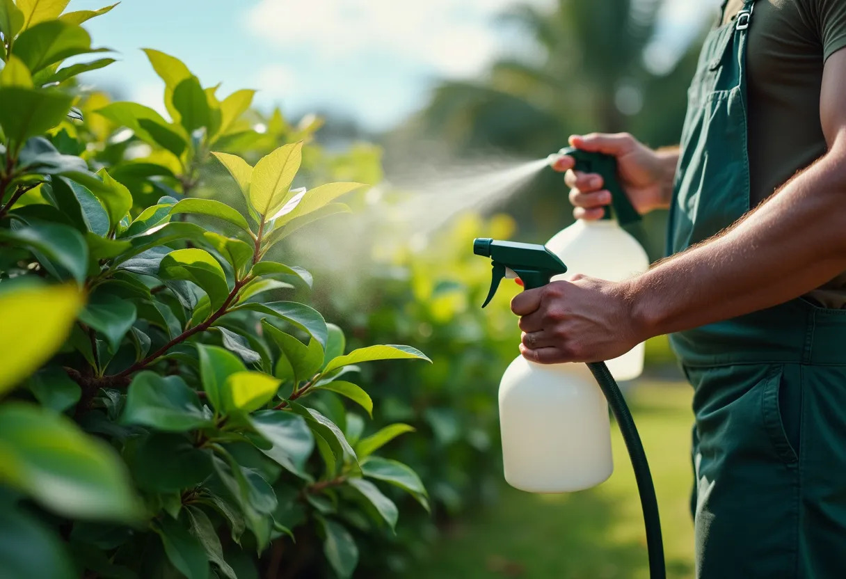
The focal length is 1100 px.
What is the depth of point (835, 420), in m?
1.03
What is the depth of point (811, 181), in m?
0.94
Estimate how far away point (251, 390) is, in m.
0.77
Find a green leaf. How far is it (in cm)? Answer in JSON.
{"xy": [376, 355], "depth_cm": 91.8}
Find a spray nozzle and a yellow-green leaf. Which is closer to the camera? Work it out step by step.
Spray nozzle: pixel (517, 262), depth ≈ 105.0 cm
Yellow-green leaf: pixel (274, 179), depth ≈ 88.2 cm
Depths: 88.2 < 105.0
Answer: yellow-green leaf
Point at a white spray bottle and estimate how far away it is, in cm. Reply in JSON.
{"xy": [604, 245], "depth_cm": 124.2}
